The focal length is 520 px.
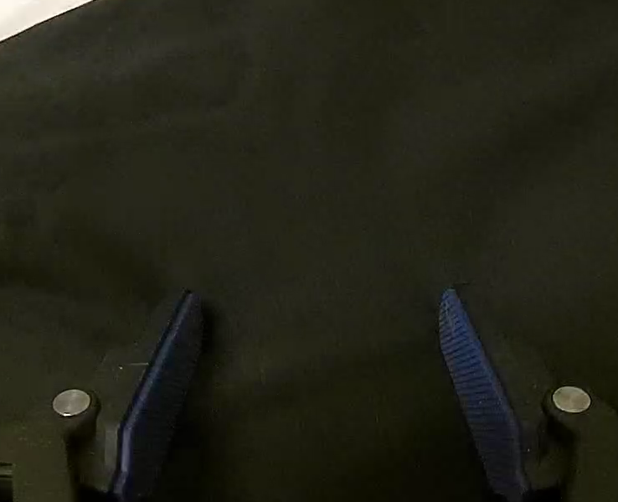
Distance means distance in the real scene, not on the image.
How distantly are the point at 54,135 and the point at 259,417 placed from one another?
0.344 ft

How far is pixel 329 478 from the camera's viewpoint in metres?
0.11

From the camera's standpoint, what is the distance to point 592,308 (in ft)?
0.36

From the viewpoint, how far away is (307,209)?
0.13 m

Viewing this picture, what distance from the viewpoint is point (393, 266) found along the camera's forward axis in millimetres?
122

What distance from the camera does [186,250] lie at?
0.13 metres

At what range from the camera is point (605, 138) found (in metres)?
0.13

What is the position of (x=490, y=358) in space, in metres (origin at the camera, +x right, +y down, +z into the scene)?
(0.033, 0.020, 0.090)

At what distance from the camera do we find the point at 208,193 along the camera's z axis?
0.442 ft

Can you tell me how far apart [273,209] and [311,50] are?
52 millimetres

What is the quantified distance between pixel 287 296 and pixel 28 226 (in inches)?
3.07

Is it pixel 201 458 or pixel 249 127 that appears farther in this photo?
pixel 249 127

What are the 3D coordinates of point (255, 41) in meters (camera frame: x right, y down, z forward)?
(-0.017, -0.064, 0.150)

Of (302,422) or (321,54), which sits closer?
(302,422)

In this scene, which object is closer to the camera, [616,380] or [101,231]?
[616,380]

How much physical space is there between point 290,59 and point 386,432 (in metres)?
0.11

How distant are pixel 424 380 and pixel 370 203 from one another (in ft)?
0.15

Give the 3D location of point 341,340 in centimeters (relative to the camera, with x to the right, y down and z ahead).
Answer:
(0.7, 2.0, 11.6)

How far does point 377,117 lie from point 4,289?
11.6 centimetres

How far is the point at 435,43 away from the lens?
14.4 centimetres

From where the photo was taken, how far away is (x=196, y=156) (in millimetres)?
139
